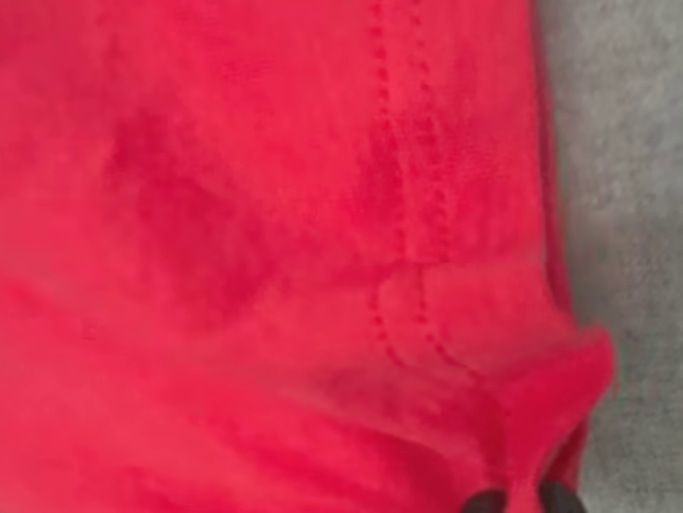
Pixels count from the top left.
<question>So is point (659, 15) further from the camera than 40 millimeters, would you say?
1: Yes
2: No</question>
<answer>1</answer>
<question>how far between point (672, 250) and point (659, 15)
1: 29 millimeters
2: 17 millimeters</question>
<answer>1</answer>
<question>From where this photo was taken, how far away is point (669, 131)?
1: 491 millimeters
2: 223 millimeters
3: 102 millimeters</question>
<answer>3</answer>
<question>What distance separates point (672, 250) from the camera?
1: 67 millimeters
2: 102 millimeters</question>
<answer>2</answer>
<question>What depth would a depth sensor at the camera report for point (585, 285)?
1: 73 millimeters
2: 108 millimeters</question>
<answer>2</answer>
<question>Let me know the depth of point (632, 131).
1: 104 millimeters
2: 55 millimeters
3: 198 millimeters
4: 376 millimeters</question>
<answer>1</answer>
